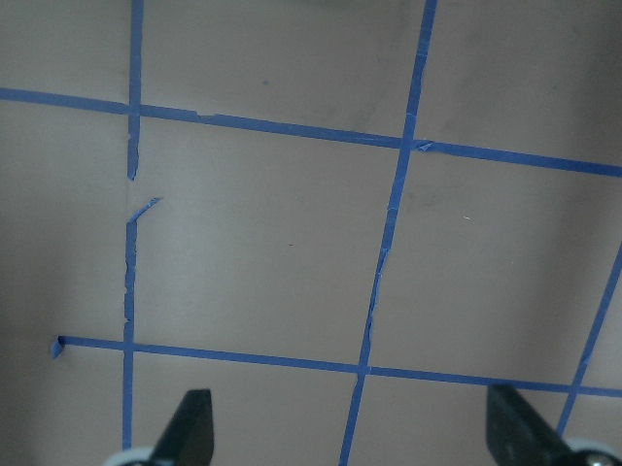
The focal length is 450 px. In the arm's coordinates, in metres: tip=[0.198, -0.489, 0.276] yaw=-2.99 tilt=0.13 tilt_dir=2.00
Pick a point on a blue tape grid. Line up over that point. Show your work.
Blue tape grid: pixel (134, 111)
Spot straight below the gripper: (317, 229)
Offset right in the image ≈ -0.157 m
Offset up in the image ≈ 0.112 m
Image right, in the arm's axes = (cos(yaw), sin(yaw)) = (cos(-2.99), sin(-2.99)) = (-0.989, -0.151)
Image up, in the arm's axes = (-sin(yaw), cos(yaw)) = (0.151, -0.989)
Move = offset right · image right + offset up · image up = -0.157 · (-0.989, -0.151) + 0.112 · (0.151, -0.989) = (0.172, -0.087) m
Goal = tip + move = (0.198, -0.489) + (0.172, -0.087) = (0.370, -0.576) m
Length of the move = √(0.172² + (-0.087)²) = 0.193 m
Lined up before the move (within 0.02 m)? 0.193 ≥ 0.02, so no
